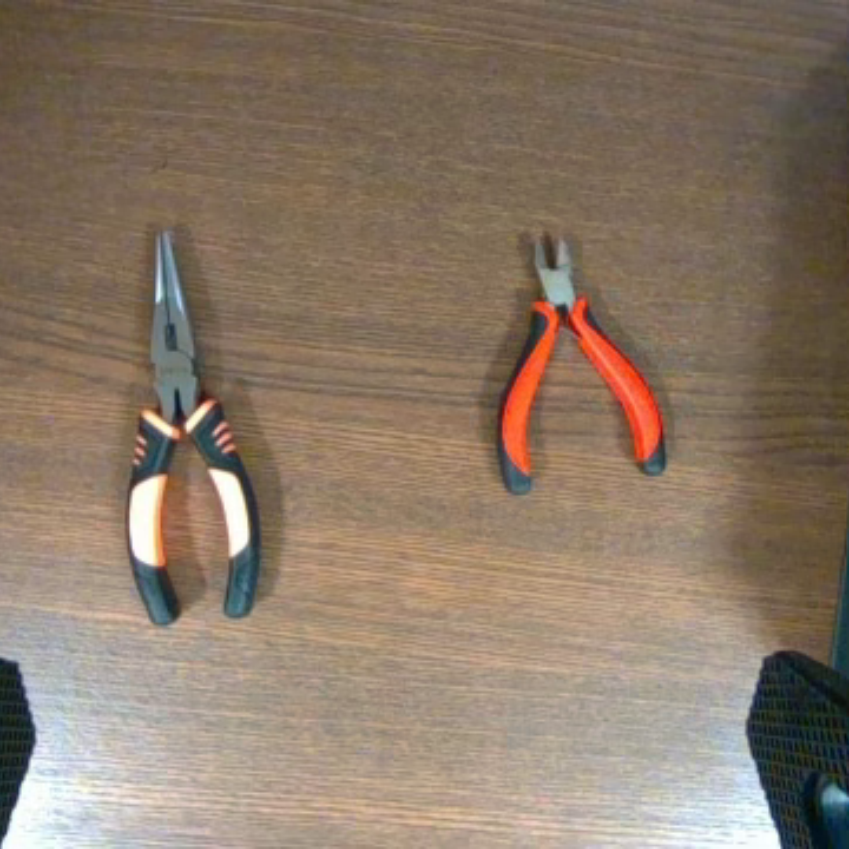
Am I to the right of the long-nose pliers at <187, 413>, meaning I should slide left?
yes
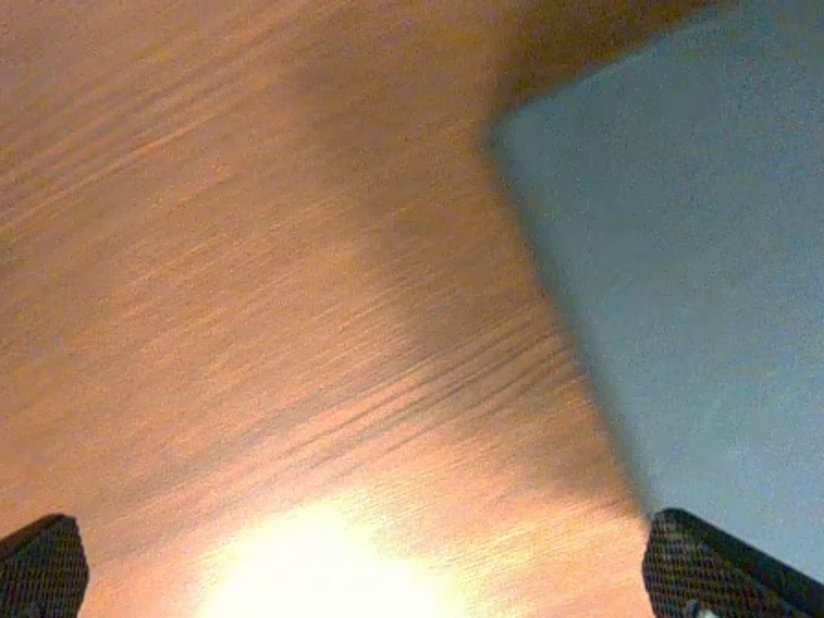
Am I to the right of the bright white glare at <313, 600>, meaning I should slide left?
yes
